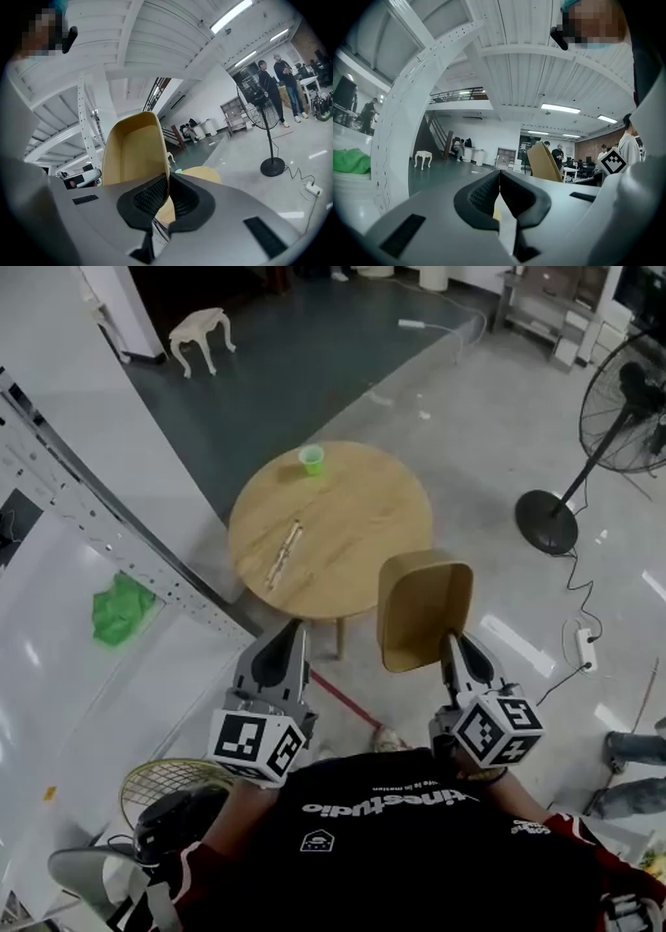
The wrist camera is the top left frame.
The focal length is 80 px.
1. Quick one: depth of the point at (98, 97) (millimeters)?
893mm
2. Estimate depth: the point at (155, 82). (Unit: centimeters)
409.2cm
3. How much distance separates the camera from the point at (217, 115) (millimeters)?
3480mm
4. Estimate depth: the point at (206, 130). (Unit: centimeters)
425.7cm
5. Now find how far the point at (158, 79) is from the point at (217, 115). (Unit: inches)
147.6in
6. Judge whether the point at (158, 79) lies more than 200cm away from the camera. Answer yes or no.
yes
